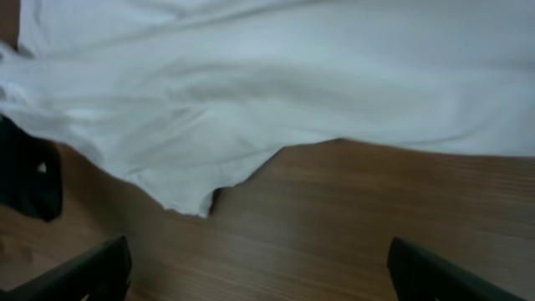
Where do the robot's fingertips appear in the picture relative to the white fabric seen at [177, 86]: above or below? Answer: In the picture, the robot's fingertips are below the white fabric seen at [177, 86].
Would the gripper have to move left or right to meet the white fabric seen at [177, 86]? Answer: left
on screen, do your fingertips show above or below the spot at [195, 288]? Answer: In the photo, the fingertips are above the spot at [195, 288].
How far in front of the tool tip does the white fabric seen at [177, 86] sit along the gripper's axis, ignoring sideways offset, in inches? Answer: 9 in or so.
